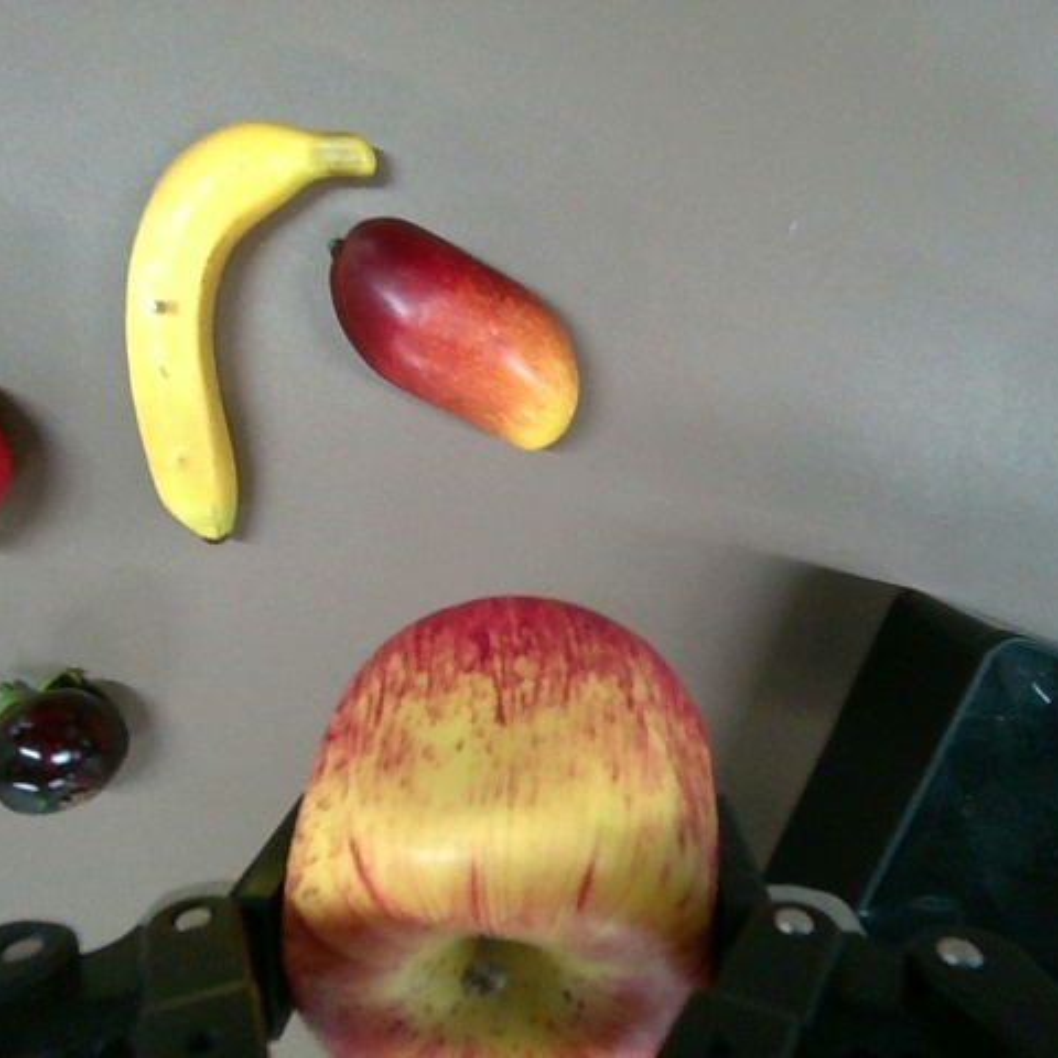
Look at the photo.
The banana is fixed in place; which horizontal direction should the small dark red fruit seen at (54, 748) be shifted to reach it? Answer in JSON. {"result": "right"}
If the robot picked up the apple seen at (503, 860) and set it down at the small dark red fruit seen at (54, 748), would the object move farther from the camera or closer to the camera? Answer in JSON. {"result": "farther"}
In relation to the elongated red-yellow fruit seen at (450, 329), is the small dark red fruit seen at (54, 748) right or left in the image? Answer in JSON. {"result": "left"}
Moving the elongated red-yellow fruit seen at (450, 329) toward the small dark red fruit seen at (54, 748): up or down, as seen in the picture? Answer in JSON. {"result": "down"}
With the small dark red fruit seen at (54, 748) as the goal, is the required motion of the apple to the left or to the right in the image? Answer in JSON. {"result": "left"}
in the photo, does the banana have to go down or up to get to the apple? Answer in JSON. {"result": "down"}
